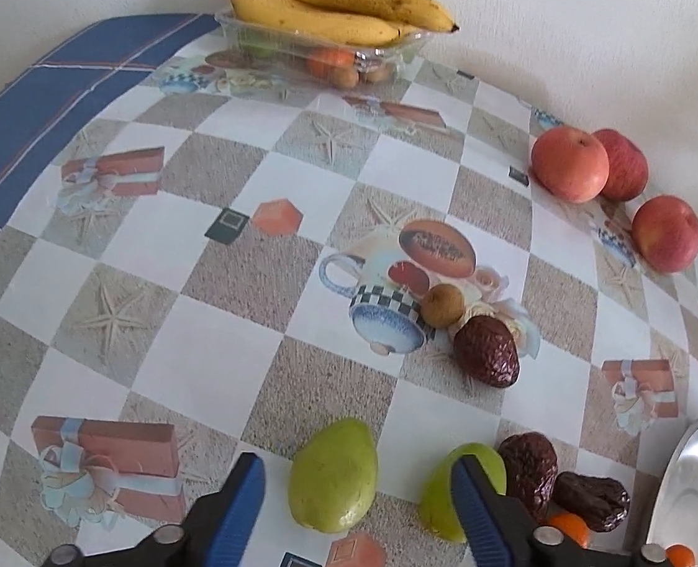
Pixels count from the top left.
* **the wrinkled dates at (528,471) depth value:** 6.1 inches.
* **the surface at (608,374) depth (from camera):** 8.6 inches.
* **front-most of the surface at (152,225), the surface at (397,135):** The surface at (152,225).
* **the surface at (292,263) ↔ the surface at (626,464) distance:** 10.3 inches.
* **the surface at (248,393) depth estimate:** 7.0 inches.
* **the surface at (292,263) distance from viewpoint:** 8.6 inches.
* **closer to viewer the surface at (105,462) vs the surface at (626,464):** The surface at (105,462).
